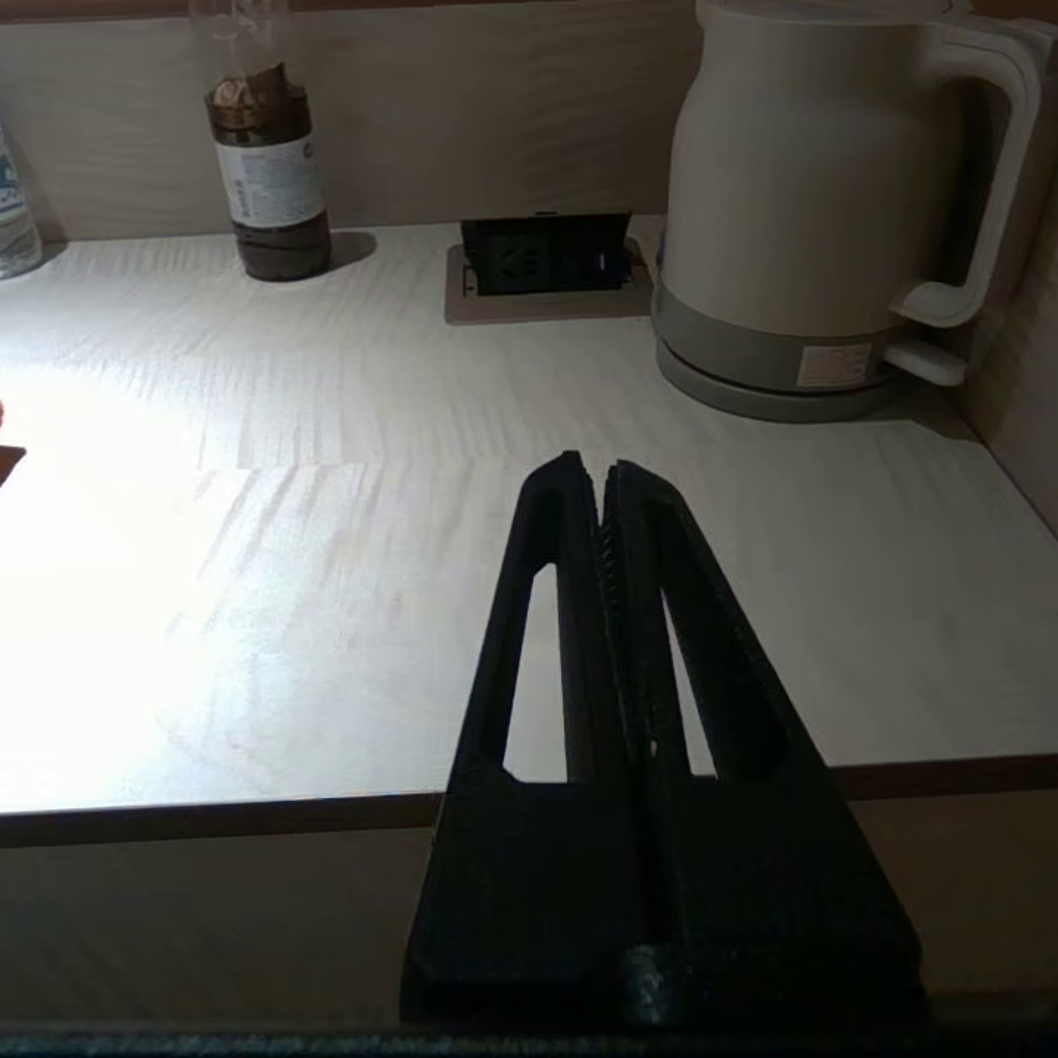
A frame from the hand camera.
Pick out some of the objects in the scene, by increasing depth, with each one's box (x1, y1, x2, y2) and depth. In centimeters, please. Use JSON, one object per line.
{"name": "brown bottle", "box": [191, 0, 331, 281], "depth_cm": 59.0}
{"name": "black power outlet box", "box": [461, 213, 630, 297], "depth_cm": 63.2}

